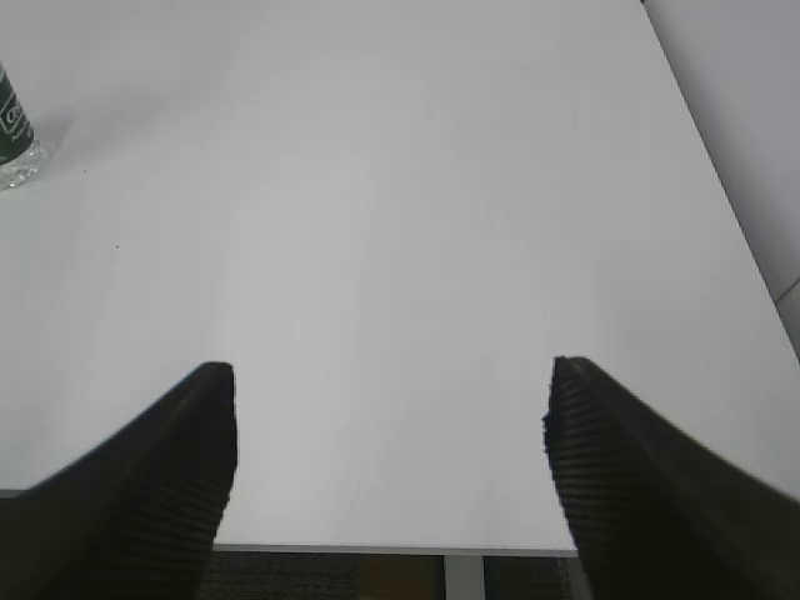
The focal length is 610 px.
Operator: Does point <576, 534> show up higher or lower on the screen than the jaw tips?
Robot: lower
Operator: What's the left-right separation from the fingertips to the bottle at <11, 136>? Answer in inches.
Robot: 10.0 to the left
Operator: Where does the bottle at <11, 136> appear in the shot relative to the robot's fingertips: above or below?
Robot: above
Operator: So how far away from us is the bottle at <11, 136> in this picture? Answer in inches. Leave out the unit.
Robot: 16.5
